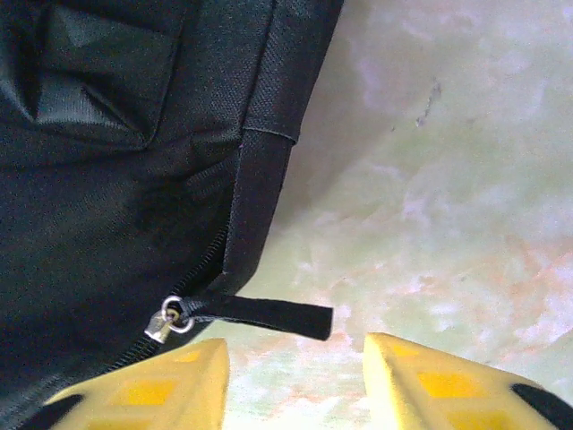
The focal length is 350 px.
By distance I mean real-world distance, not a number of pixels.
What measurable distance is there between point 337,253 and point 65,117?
0.137m

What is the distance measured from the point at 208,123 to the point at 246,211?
39 millimetres

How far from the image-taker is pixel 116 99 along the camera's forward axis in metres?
0.136

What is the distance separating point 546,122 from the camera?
6.86 inches

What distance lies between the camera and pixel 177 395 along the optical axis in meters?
0.064

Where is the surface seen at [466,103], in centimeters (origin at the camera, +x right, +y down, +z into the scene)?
(9.4, -5.9, 18.2)

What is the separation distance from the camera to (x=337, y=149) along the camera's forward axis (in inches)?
7.56

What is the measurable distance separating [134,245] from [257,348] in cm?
9.4

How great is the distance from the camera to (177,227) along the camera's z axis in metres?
0.131

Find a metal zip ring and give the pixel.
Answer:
(171, 322)

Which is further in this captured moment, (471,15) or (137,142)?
(471,15)

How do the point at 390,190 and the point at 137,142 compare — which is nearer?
the point at 137,142

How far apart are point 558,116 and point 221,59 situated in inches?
6.56

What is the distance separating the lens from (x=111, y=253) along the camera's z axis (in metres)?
0.129

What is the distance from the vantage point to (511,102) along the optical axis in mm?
178

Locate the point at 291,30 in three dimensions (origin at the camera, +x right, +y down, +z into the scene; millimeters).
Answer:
(1, -66, 125)

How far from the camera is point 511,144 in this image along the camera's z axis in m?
0.176

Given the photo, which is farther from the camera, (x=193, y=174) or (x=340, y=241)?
(x=340, y=241)
